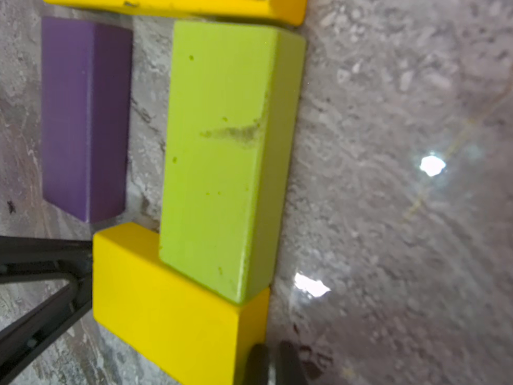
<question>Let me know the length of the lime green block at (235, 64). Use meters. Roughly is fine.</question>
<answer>about 0.06 meters</answer>
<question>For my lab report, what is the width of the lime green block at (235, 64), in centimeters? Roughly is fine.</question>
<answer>about 3 centimeters</answer>
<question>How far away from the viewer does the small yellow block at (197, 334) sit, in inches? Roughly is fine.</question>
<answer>about 4 inches</answer>
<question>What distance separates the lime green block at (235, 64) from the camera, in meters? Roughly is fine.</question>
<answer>about 0.08 meters</answer>
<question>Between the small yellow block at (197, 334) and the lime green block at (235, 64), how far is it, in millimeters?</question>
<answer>about 65 millimeters</answer>
